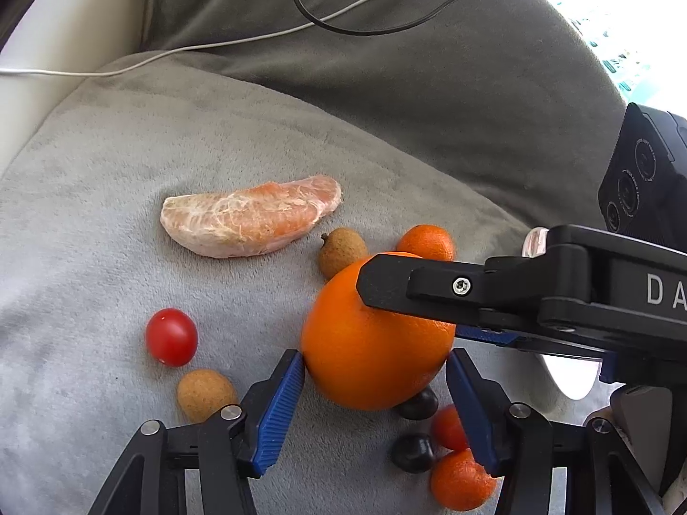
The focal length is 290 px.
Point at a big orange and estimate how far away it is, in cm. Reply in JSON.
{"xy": [366, 358], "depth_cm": 10.0}
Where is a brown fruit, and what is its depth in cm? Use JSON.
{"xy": [345, 246], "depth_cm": 15.3}
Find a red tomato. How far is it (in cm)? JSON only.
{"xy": [170, 330], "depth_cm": 9.7}
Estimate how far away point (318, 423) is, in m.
0.133
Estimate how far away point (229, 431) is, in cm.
6.4
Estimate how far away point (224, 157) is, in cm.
15.2
